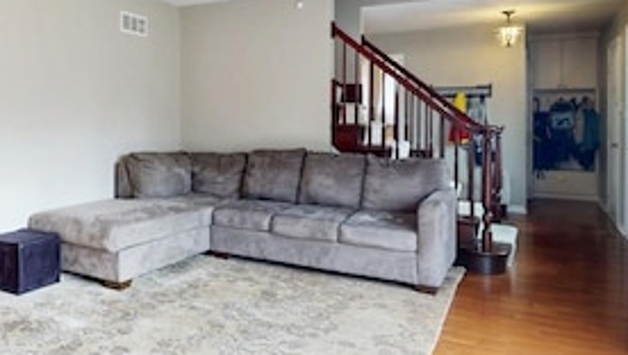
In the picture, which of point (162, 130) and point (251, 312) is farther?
point (162, 130)

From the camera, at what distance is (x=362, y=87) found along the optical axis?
19.7 feet

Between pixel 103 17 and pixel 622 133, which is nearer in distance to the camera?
pixel 103 17

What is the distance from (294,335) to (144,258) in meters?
1.46

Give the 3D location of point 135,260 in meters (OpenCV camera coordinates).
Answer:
(-1.37, 0.63, 4.22)

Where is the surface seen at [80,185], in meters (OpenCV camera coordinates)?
(-2.17, 0.08, 4.96)

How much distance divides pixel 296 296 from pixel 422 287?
95cm

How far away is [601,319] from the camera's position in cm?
422

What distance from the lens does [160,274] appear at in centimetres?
453

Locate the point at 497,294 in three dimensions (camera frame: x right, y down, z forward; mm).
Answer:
(1257, 820, 4652)

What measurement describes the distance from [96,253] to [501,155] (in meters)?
5.32

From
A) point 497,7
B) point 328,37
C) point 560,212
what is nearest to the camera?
point 328,37

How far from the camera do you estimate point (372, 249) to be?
15.2 ft

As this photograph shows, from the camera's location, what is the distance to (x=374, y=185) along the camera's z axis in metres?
5.32

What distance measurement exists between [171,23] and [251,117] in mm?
1431

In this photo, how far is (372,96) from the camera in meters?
6.00

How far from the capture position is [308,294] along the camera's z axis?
4285mm

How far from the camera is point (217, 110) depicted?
6256 mm

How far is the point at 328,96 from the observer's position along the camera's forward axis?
19.0 ft

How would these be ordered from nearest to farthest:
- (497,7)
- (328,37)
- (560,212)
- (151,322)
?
(151,322) → (328,37) → (497,7) → (560,212)

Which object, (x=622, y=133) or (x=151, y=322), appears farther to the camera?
(x=622, y=133)

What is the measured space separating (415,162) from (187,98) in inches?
104

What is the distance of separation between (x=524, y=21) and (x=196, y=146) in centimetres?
472
